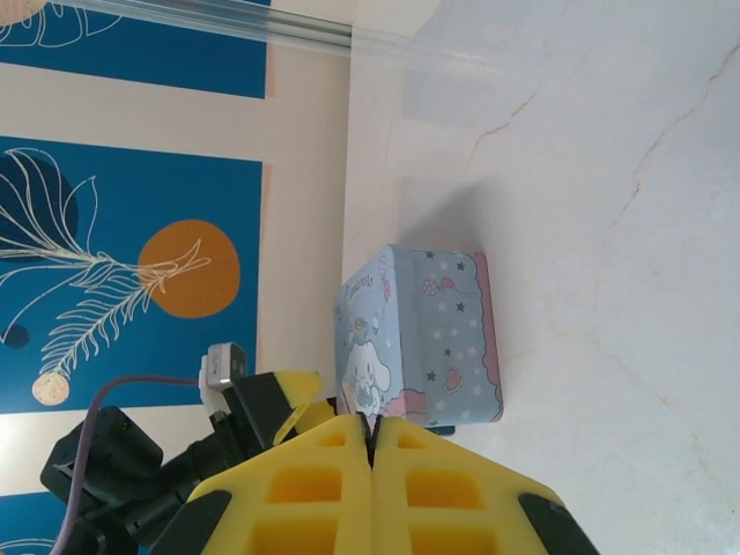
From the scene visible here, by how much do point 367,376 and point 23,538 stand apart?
0.692m

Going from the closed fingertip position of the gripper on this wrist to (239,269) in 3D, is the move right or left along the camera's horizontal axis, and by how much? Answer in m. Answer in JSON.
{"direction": "left", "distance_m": 0.217}

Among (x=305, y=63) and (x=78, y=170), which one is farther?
(x=305, y=63)

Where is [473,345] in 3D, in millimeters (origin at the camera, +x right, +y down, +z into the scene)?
(74, 48, 314)

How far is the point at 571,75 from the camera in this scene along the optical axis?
258 mm

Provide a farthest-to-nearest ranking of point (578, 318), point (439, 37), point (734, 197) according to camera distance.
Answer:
point (439, 37) > point (578, 318) > point (734, 197)

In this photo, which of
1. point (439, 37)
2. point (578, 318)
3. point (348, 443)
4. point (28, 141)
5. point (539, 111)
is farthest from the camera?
point (28, 141)

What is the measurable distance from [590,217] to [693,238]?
59 millimetres

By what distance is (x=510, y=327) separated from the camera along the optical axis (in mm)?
305

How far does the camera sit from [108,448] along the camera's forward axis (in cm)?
35.1

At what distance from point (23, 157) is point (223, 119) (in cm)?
30.0

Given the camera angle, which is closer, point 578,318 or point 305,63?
point 578,318

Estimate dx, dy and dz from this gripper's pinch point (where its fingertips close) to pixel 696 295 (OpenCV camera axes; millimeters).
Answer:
(134, -26, 91)

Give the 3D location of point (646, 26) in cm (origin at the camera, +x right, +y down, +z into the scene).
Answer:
(13.2, -11.8, 21.1)

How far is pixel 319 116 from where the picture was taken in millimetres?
807

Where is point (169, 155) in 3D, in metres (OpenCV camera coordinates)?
(-0.321, -0.196, 0.735)

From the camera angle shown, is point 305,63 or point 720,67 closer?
point 720,67

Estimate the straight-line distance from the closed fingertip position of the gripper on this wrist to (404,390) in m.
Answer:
0.202

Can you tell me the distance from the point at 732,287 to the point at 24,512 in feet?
2.977

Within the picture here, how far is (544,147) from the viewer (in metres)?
0.278

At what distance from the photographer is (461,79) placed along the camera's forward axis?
38.0cm

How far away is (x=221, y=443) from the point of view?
1.204 ft

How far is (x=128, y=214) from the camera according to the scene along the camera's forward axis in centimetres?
71.8

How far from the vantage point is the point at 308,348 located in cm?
80.6

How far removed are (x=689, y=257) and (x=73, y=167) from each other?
2.600ft

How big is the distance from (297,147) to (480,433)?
610 mm

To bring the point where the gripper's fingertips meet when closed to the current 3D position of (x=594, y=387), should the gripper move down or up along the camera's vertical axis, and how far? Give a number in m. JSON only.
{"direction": "down", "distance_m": 0.024}
